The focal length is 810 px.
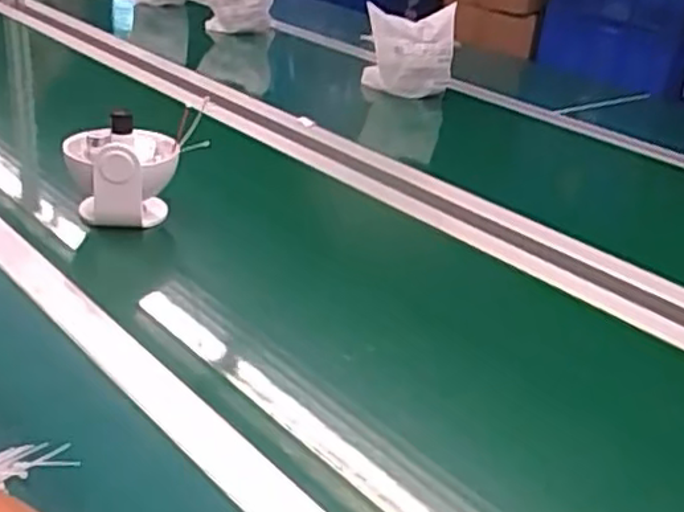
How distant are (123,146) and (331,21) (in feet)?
5.114

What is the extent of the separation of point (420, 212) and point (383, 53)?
1.655 feet

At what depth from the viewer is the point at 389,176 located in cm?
106.6

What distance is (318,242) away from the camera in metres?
0.874

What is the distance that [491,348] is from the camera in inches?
30.67

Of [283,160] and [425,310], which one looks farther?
[283,160]

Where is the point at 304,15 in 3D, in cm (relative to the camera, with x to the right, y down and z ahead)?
(-10.5, -67.6, 228.7)

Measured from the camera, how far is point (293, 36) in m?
1.753

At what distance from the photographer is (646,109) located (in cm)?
151.7

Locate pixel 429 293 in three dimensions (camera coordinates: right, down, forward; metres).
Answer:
(0.089, 0.038, 0.824)

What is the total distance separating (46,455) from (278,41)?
4.610ft

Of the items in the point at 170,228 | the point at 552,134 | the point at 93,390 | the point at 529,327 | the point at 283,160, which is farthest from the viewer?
the point at 552,134

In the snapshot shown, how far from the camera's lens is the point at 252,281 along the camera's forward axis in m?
0.805

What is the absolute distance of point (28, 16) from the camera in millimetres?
1617

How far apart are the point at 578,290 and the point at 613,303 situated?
3.5 cm

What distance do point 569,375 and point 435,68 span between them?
73.6 centimetres

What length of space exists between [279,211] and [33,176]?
705mm

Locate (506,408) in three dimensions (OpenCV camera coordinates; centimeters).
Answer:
(15.3, 14.2, 75.4)

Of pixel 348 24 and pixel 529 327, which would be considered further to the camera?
pixel 348 24

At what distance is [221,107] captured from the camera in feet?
4.057

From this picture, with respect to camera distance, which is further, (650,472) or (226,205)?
(226,205)

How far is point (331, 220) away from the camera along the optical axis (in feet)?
3.012

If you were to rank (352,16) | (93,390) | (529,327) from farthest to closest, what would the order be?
1. (352,16)
2. (529,327)
3. (93,390)
